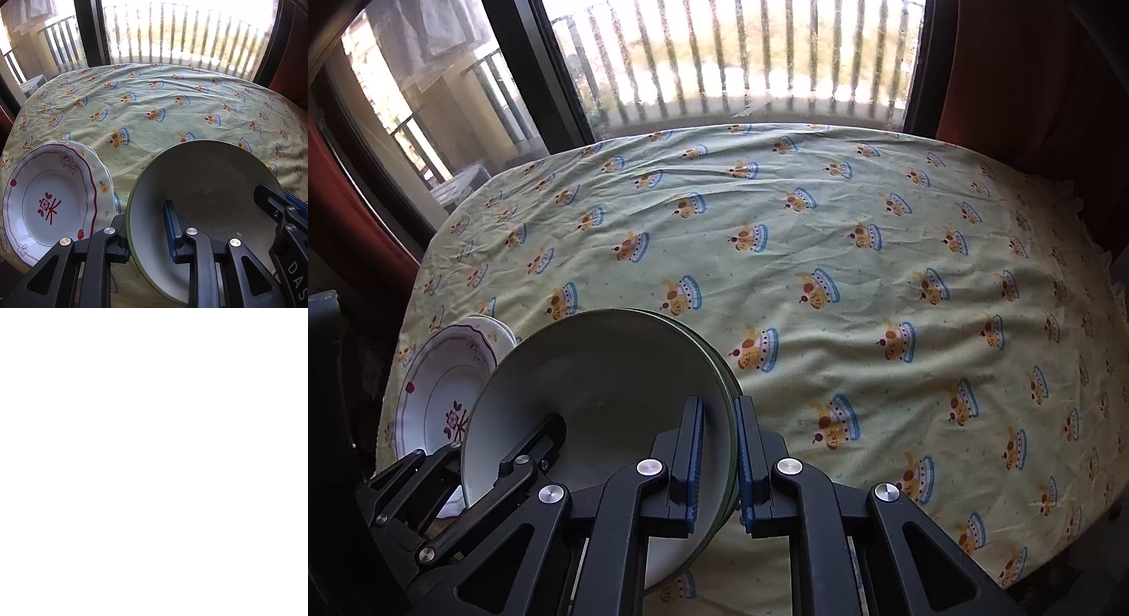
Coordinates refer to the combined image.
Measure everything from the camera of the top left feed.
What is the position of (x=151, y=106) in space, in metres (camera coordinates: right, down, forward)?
(-0.005, -0.097, 0.290)

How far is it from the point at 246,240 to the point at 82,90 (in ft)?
1.48

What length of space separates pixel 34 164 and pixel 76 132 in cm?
10.8

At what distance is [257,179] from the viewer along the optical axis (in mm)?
110

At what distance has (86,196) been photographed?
149 millimetres

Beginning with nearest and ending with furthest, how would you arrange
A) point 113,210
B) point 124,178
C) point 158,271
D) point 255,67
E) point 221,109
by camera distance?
point 158,271 → point 113,210 → point 124,178 → point 221,109 → point 255,67

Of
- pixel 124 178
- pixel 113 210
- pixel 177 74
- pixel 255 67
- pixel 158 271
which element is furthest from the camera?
pixel 255 67

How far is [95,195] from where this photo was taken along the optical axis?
14.6 centimetres

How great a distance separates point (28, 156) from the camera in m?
0.17

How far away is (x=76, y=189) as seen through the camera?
0.17m

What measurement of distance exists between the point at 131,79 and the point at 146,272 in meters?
0.40

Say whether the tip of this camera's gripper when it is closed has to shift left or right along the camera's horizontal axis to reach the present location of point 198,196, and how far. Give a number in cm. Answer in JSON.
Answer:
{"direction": "right", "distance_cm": 4.8}

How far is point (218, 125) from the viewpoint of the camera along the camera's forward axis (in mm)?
272

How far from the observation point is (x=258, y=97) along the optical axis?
1.162ft

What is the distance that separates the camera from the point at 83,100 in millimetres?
306

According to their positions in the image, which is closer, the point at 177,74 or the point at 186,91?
the point at 186,91

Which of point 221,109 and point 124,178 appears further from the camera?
point 221,109

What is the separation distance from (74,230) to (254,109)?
466 millimetres

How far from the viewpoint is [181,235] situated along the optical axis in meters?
0.07

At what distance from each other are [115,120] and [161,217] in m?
0.21

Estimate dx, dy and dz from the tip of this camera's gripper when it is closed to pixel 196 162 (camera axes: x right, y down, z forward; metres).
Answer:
(0.043, -0.037, 0.001)

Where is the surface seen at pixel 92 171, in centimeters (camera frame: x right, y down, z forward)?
(-7.7, 2.2, 17.1)

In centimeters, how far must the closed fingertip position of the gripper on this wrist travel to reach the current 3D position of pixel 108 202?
5.4

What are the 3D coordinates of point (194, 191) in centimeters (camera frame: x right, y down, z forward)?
(3.9, 3.5, 13.2)

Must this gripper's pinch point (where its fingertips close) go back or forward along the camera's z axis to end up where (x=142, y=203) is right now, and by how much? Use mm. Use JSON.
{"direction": "back", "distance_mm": 31}
